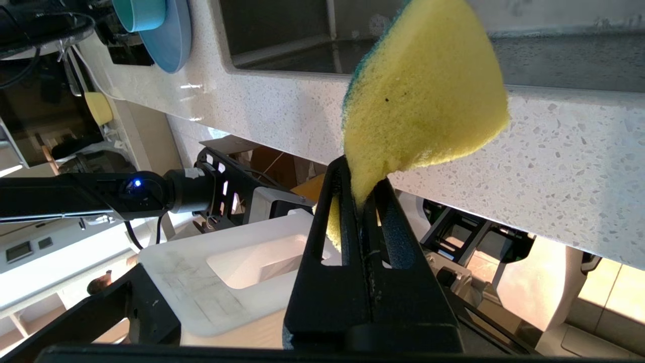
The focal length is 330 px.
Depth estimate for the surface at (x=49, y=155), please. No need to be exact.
117 centimetres, roughly.

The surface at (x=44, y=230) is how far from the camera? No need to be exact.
287 centimetres.

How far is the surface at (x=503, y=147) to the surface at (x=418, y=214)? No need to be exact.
About 92 centimetres apart.

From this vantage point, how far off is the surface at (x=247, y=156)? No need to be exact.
That's 179 centimetres.

